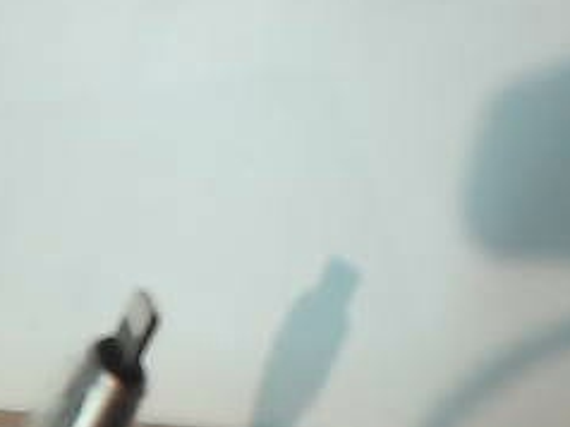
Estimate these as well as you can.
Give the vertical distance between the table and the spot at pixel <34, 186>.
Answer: 0.0cm.
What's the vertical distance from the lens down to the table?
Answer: 14.7cm.
